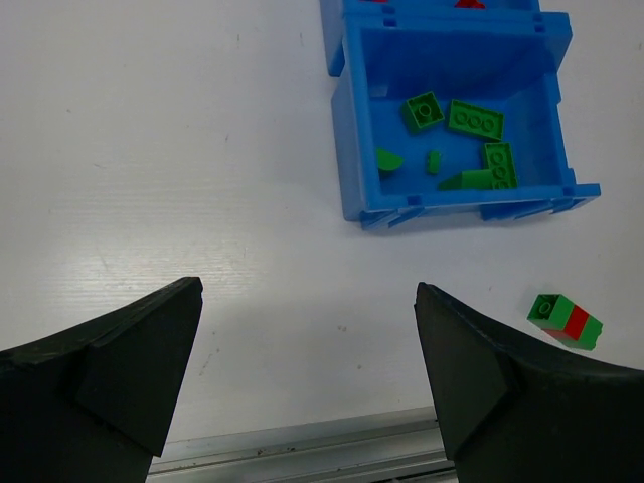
Operator: With the gripper camera view in mind, would the small green brick located at [550, 311] be narrower than 1 cm?
1) No
2) Yes
Robot: 1)
Operator: Which horizontal direction does the small green brick located at [550, 311] take toward the tiny green brick located at [435, 156] in this image, right or left?
1) right
2) left
Robot: 2)
Operator: Considering the location of the tiny green brick located at [435, 156], what displacement along the camera's left/right, up/down and forward/back would the blue bin located at [499, 65] need to reach it?
1) 5.3 cm to the right, then 7.9 cm down, then 3.2 cm forward
2) 5.3 cm to the left, then 7.9 cm up, then 3.2 cm forward
3) 5.3 cm to the right, then 7.9 cm up, then 3.2 cm forward
4) 5.3 cm to the left, then 7.9 cm down, then 3.2 cm forward
Robot: 4)
Operator: Quick one: the green lego located at [468, 118] wider than 7 cm?
1) Yes
2) No
Robot: 2)
Operator: In the picture, does the path from the small green brick located at [550, 311] to the tiny green brick located at [435, 156] go down or up?
1) down
2) up
Robot: 2)
Operator: What 3D move in camera directions (left/right, up/down, forward/back) takes the green lego located at [468, 118] to the position of the tiny green brick located at [435, 156]?
1) 3.9 cm to the right, then 4.3 cm up, then 1.2 cm back
2) 3.9 cm to the left, then 4.3 cm down, then 1.2 cm back
3) 3.9 cm to the right, then 4.3 cm down, then 1.2 cm back
4) 3.9 cm to the left, then 4.3 cm up, then 1.2 cm back
Robot: 2)
